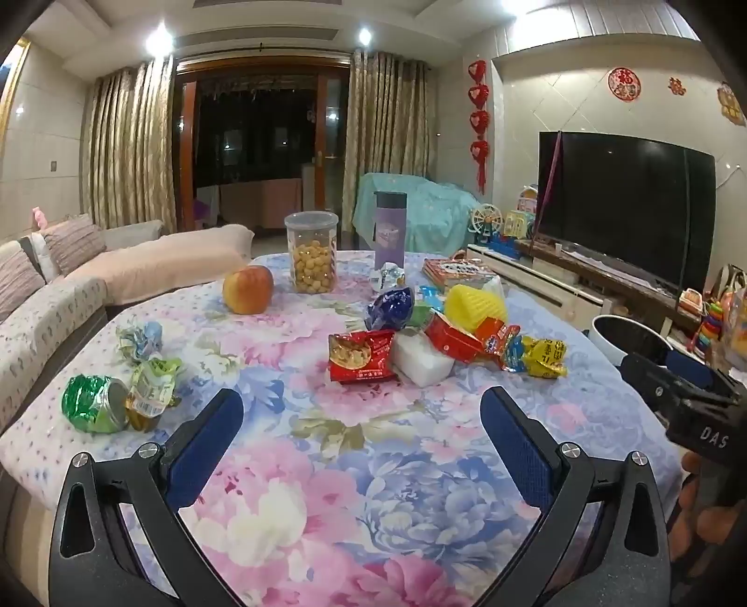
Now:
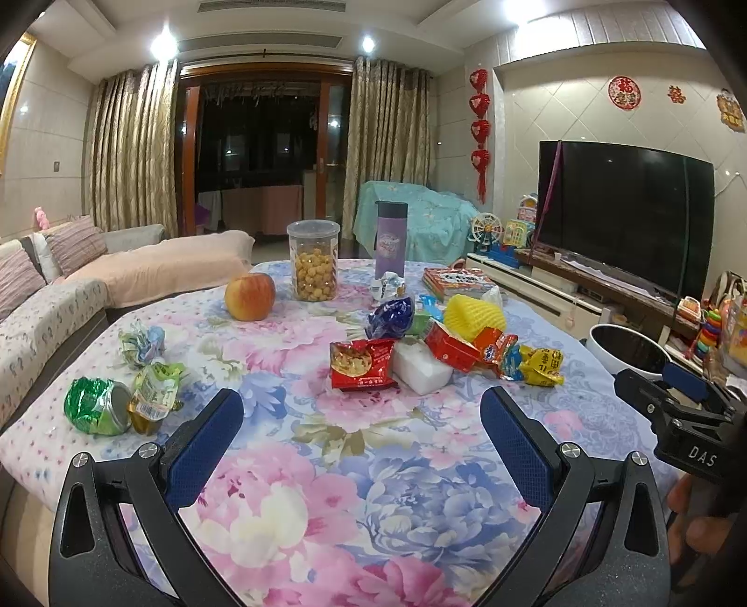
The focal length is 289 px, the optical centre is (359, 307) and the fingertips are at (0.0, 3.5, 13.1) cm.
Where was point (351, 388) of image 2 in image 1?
[350, 381]
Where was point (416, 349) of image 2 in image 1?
[417, 340]
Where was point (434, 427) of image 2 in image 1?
[435, 420]
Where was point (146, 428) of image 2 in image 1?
[143, 425]
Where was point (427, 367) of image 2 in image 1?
[428, 359]
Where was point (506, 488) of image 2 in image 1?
[509, 483]
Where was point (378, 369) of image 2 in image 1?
[377, 361]
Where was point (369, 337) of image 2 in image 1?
[369, 328]
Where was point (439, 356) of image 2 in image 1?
[439, 347]
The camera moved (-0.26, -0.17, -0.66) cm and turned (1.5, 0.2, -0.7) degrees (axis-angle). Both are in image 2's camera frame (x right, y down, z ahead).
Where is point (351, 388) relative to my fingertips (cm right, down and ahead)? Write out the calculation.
Match in image 1: (350, 381)
Lens distortion: small
Corrected for the turn = (350, 381) rotated by (-1.5, -0.2, 0.7) degrees = (348, 389)
Parallax in x = 348 - 351 = -3 px, too small to triangulate
Estimated depth ≈ 31.6 cm
Right of the camera ≈ -0.9 cm
Down from the camera ≈ 9.1 cm
From the fingertips = (right, down, depth) - fingertips = (-0.9, 9.1, 31.6) - (0.0, 3.5, 13.1) = (-0.9, 5.6, 18.5) cm
Between the fingers? no
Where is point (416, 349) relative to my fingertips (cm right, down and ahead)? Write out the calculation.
Match in image 1: (417, 340)
Lens distortion: small
Corrected for the turn = (417, 340) rotated by (-1.5, -0.2, 0.7) degrees = (416, 348)
Parallax in y = 348 - 349 = -1 px, too small to triangulate
Estimated depth ≈ 33.7 cm
Right of the camera ≈ 6.8 cm
Down from the camera ≈ 4.9 cm
From the fingertips = (right, down, depth) - fingertips = (6.8, 4.9, 33.7) - (0.0, 3.5, 13.1) = (6.8, 1.4, 20.6) cm
Between the fingers? no
